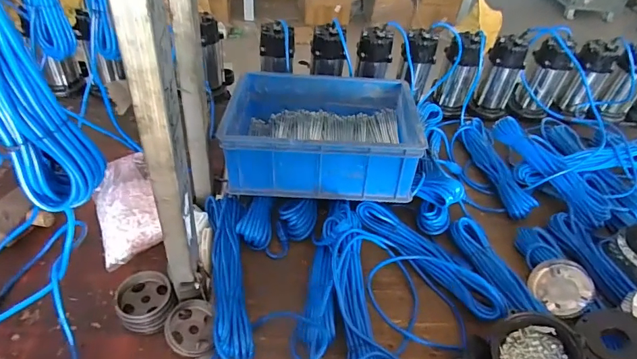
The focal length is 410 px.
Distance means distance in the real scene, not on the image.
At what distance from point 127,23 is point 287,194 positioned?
0.51 meters

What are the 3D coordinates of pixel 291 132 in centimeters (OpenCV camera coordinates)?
(-6.4, -11.3, 99.4)

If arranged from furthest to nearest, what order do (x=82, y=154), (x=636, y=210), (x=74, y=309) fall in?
1. (x=636, y=210)
2. (x=74, y=309)
3. (x=82, y=154)

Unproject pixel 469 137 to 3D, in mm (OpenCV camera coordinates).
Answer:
(410, -114, 1115)

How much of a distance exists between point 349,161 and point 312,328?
316 millimetres

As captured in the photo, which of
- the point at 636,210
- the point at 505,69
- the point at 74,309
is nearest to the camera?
the point at 74,309

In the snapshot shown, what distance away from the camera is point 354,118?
3.444ft

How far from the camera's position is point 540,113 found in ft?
4.11

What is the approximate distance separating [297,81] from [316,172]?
0.30m

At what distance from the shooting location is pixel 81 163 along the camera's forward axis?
1.421 ft

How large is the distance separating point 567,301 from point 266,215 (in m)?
0.60

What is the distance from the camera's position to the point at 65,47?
2.432 feet

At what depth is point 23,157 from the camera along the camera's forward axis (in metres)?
0.39

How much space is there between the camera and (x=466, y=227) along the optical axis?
2.839 ft

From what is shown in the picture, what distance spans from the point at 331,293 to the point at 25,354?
49.7cm

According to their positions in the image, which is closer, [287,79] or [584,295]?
[584,295]

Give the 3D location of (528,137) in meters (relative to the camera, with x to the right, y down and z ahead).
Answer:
(0.530, -0.105, 1.044)

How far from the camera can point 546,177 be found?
993 mm

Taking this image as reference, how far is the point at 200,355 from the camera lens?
66.3 centimetres

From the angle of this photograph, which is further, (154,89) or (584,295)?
(584,295)

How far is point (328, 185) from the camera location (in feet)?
2.76

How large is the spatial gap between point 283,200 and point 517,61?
0.79 metres
